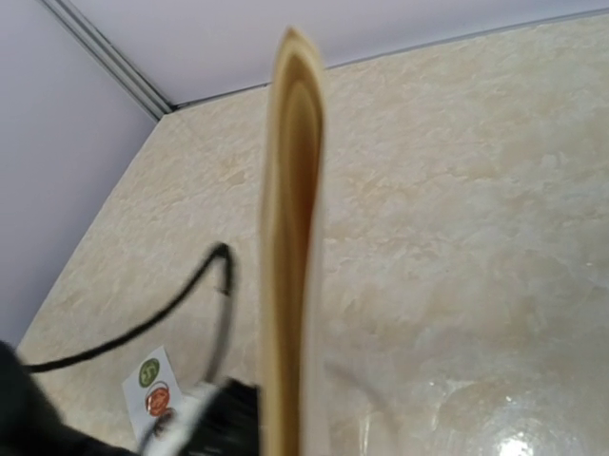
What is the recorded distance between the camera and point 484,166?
40.2 cm

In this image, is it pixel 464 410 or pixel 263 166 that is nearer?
pixel 464 410

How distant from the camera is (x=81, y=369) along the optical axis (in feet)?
1.824

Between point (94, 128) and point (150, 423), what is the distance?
24.28 inches

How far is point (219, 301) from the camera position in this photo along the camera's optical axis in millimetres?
488

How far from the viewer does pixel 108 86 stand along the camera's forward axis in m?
0.883

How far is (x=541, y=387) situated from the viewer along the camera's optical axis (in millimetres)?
272

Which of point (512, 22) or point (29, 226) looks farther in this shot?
point (29, 226)

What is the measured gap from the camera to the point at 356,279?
0.406m

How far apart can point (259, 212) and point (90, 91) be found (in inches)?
20.66

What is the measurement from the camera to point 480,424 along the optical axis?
0.281 metres

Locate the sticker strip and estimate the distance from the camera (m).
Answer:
(152, 388), 0.464 m

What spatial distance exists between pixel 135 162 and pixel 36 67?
0.247 m

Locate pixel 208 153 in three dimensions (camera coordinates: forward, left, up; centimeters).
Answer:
(70.6, 13.5, 11.1)

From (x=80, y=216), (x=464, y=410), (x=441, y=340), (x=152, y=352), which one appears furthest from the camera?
(x=80, y=216)

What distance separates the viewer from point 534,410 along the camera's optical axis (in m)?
0.266

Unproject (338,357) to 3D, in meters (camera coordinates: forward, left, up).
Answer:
(0.370, -0.030, -0.101)

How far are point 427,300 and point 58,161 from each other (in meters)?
0.713

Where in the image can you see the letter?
(291,256)
